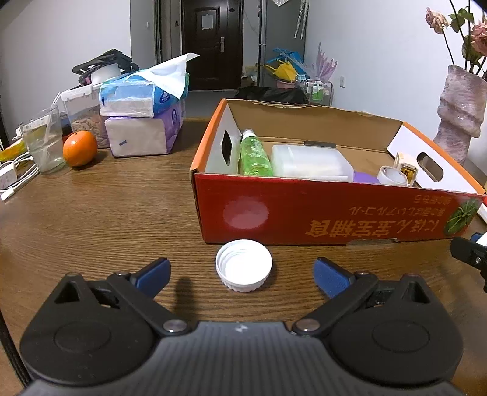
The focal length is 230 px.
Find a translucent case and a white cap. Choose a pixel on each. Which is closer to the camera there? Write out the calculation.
Translucent case: pixel (310, 163), depth ≈ 22.5 cm
White cap: pixel (244, 264), depth ≈ 16.2 cm
Comparison: 16.2 < 22.5
Closer: white cap
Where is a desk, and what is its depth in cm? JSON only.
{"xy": [106, 213], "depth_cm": 22.3}
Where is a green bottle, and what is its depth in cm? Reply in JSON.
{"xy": [255, 154], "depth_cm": 25.9}
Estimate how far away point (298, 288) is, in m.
0.162
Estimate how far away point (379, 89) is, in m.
1.036
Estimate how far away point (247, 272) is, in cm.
15.7
